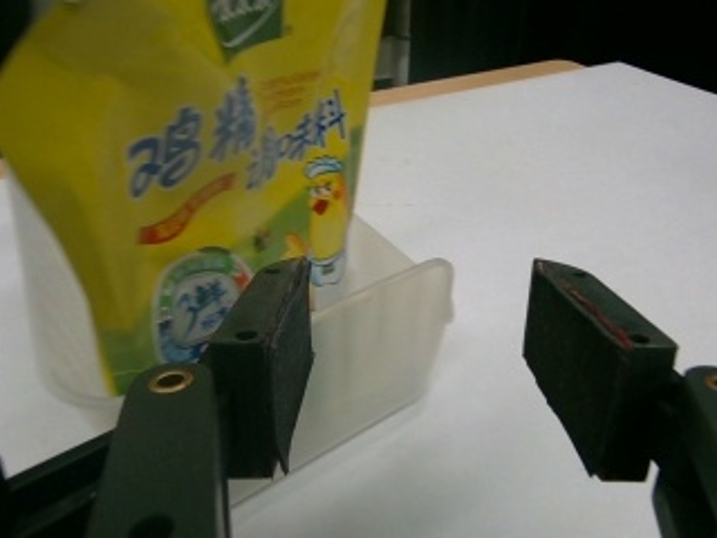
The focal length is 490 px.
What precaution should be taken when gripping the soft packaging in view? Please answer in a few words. Grip gently to avoid bursting it.
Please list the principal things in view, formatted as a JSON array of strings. ["yellow pouch", "translucent plastic container", "white tabletop", "black gripper jaws"]
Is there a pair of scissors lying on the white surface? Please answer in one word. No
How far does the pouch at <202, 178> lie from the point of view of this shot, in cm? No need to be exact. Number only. 14
